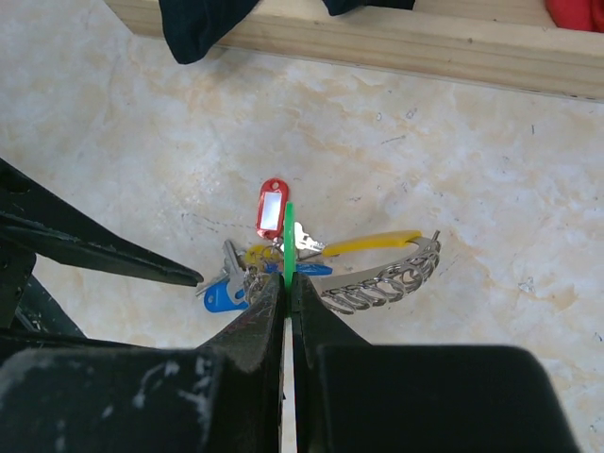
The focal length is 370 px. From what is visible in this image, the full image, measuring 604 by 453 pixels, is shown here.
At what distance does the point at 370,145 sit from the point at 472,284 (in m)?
0.13

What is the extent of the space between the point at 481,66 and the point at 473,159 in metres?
0.07

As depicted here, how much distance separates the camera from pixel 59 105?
328mm

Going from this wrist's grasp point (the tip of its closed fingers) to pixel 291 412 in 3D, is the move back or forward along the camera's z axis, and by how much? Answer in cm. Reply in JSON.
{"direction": "back", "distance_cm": 5.0}

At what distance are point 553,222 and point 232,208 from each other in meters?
0.24

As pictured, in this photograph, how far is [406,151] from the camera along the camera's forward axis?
0.940 feet

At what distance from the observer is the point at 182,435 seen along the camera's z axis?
29mm

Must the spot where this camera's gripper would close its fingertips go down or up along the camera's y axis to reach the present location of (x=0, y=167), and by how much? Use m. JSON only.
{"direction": "up", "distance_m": 0.040}

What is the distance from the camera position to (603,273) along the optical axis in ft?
0.85

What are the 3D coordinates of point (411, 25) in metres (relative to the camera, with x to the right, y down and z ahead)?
(0.072, -0.136, 0.243)

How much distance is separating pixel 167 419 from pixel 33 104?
0.40 meters

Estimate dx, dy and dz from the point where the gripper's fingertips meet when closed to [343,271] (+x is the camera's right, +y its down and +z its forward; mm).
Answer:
(36, 12, 132)

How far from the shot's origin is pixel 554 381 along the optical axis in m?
0.26

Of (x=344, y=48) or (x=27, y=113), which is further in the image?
(x=27, y=113)

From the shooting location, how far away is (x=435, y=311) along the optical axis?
27.0 cm

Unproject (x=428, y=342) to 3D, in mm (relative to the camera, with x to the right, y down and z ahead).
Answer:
(92, 82, 268)

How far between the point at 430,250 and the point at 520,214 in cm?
7.2

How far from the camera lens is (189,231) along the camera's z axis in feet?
0.98

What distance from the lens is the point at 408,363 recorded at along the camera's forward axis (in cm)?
3.4

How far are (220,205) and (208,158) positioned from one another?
4.1cm

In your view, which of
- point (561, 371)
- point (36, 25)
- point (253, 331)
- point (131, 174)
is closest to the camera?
point (253, 331)

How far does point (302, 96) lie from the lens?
30.1cm

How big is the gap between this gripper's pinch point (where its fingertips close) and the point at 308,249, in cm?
13.7

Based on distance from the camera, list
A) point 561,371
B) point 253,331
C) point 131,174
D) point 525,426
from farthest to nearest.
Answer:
point 131,174 > point 561,371 > point 253,331 > point 525,426

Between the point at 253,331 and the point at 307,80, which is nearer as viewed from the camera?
the point at 253,331

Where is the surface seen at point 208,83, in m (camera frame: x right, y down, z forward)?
(-0.080, -0.124, 0.313)

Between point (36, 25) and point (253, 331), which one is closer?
point (253, 331)
